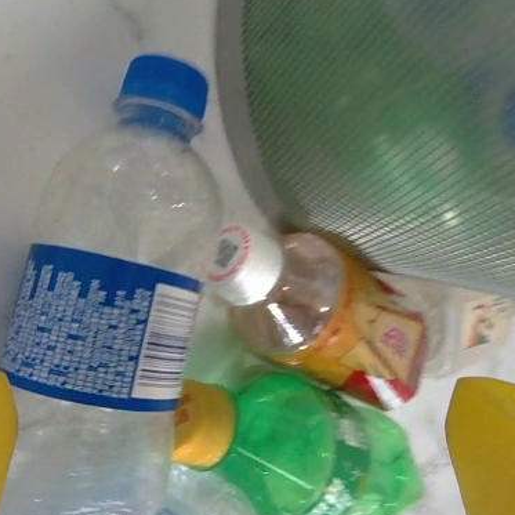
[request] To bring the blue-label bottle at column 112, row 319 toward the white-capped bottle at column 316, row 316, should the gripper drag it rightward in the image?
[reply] Yes
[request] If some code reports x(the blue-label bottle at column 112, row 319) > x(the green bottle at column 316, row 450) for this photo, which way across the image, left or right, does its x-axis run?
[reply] Left
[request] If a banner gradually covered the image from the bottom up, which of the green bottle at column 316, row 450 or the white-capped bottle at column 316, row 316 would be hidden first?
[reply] The green bottle
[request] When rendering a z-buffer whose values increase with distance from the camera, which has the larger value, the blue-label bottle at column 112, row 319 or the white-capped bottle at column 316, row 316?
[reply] The white-capped bottle
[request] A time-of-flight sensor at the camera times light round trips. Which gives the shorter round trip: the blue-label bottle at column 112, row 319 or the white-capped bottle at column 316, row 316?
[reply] The blue-label bottle
